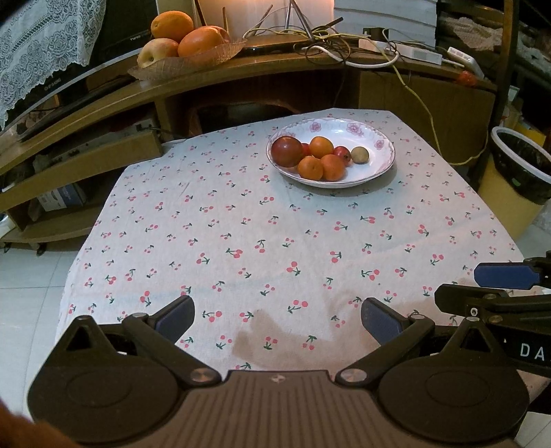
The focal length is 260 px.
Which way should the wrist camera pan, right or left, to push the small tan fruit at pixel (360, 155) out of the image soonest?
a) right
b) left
b
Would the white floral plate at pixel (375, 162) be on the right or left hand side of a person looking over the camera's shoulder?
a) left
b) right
b
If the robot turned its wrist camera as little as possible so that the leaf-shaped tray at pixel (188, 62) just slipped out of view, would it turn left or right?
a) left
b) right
b
